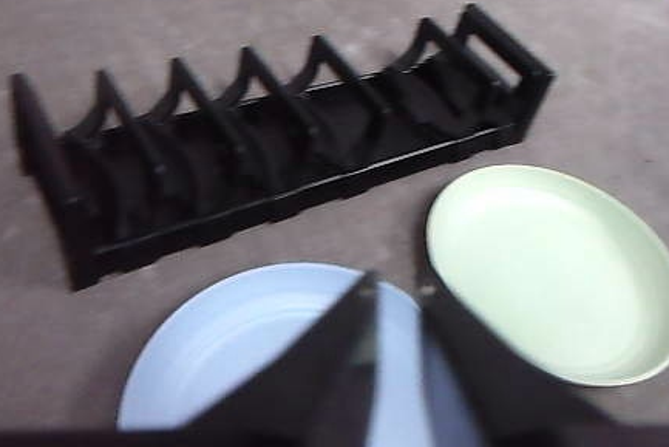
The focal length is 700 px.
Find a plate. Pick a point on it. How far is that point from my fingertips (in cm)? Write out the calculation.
Where the fingertips would meet: at (397, 293), depth ≈ 13.3 cm
Plate: at (543, 254), depth ≈ 54.5 cm
Ahead = object depth - fingertip depth = 54.5 - 13.3 = 41.2 cm
Right of the fingertips ≈ 11.3 cm
Down from the fingertips ≈ 5.3 cm
Total distance = √(ahead² + right² + down²) = √(41.2² + 11.3² + 5.3²) = 43.0 cm
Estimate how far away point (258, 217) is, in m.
0.49
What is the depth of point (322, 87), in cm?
58.8
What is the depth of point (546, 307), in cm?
50.7
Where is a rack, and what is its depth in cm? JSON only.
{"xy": [203, 187], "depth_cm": 48.7}
